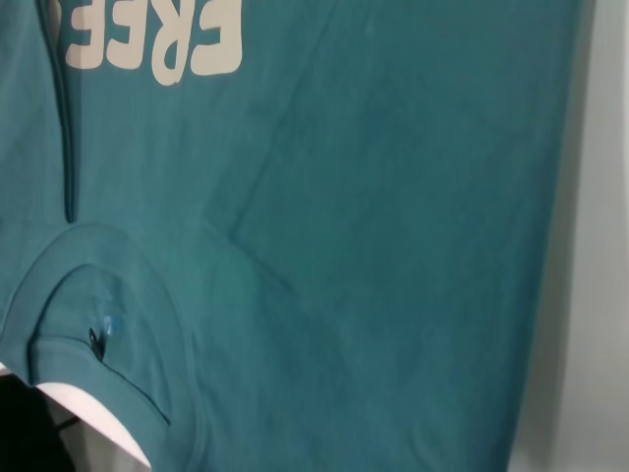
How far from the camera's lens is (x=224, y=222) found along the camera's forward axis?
0.911 ft

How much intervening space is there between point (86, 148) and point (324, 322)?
0.202 m

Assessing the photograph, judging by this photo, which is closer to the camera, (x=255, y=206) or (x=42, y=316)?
(x=255, y=206)

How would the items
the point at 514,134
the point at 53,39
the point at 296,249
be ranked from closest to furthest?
the point at 514,134 < the point at 296,249 < the point at 53,39

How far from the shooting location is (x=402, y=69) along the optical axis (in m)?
0.214

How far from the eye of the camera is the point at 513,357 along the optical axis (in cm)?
20.3

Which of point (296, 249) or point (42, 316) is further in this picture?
point (42, 316)

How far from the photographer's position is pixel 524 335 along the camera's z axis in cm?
20.1

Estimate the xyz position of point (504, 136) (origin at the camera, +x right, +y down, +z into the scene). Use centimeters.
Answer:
(6.1, -3.4, 19.6)

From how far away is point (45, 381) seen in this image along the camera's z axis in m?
0.408

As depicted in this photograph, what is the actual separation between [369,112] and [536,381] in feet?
0.367

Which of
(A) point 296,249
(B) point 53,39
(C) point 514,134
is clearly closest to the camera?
(C) point 514,134

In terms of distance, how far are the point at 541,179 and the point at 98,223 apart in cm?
26.0

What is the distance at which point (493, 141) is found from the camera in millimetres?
199

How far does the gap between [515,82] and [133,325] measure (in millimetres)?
240

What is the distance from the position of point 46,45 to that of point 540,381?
33.3 centimetres

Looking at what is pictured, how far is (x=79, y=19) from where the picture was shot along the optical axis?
34.7 cm

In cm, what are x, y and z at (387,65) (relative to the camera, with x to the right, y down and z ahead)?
(2.5, -6.3, 21.7)

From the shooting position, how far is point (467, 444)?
0.212 meters

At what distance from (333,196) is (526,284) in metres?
0.080

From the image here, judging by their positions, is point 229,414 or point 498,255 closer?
point 498,255

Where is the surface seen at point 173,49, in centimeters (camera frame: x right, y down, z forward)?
(-7.1, -9.2, 29.1)

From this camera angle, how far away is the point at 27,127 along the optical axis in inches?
15.22
